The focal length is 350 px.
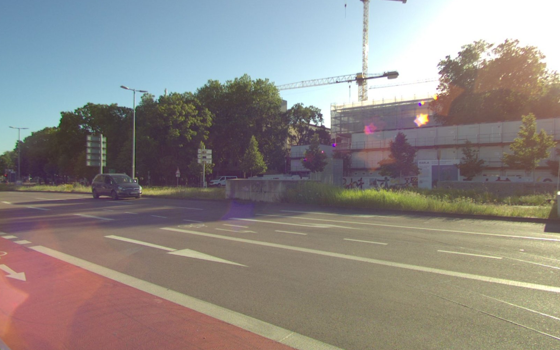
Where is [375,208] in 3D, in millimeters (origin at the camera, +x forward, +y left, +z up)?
(13316, -3606, -1254)

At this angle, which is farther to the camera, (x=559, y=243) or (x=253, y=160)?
(x=253, y=160)

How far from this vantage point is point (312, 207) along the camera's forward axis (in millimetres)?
15009

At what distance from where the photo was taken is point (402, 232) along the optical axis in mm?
8636

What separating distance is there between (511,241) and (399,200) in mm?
6020

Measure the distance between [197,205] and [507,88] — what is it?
2143 inches

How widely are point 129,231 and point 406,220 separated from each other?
26.9ft

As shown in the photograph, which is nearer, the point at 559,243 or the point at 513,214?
the point at 559,243

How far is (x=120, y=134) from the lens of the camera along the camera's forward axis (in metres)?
74.6

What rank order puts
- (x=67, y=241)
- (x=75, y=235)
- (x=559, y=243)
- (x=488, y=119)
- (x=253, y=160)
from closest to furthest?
(x=559, y=243) → (x=67, y=241) → (x=75, y=235) → (x=253, y=160) → (x=488, y=119)

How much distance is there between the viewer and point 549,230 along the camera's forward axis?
346 inches

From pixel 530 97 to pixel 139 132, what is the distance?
63.1m

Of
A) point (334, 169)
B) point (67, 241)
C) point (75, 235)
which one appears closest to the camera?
point (67, 241)

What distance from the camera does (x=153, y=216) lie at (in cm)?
1305

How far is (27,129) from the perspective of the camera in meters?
48.2

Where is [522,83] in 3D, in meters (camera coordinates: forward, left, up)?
(47.10, -32.14, 11.81)

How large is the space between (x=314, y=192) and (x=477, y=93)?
1876 inches

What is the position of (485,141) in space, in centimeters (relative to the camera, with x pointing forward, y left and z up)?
(4390, -2539, 404)

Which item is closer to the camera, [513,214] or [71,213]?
[513,214]

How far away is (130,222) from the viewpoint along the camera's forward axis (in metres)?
11.4

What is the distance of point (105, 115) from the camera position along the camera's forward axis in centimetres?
7338

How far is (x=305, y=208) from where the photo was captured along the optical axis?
15.0m

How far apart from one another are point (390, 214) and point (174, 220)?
7565mm
